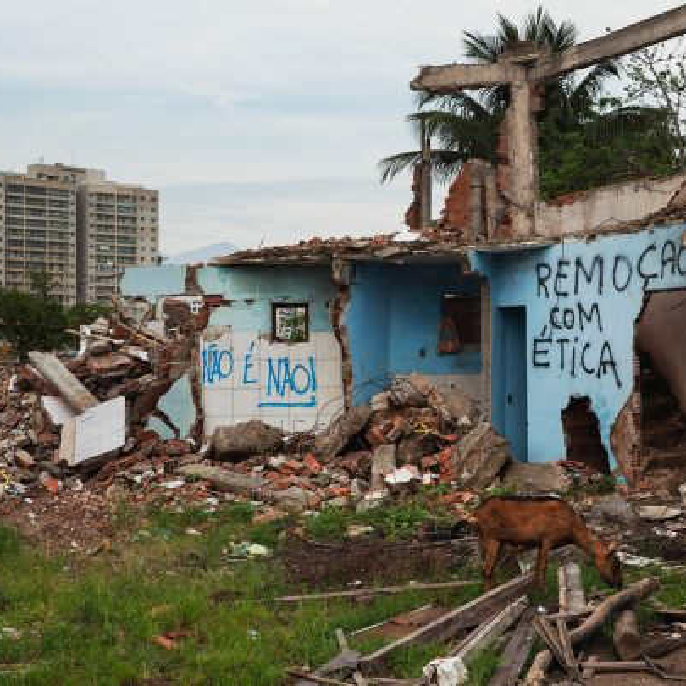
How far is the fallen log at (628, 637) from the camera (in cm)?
534.6
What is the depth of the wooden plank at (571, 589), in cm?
635.7
